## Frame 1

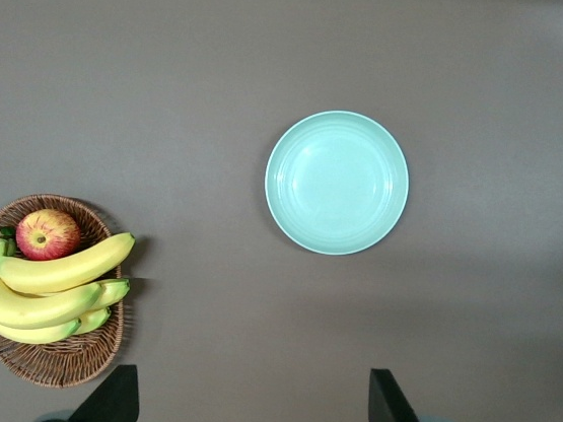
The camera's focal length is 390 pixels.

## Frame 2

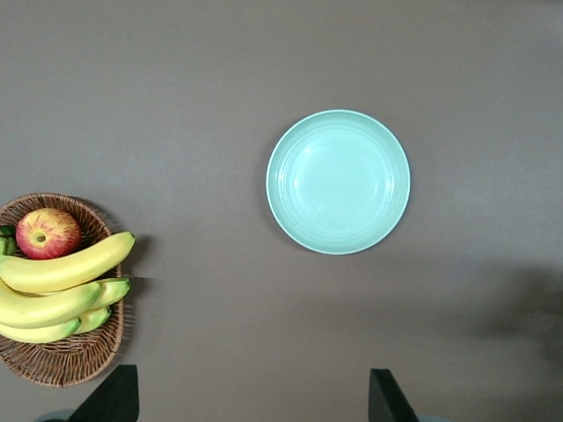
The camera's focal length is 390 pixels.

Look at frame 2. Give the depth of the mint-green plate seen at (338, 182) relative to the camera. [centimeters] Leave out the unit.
56.2

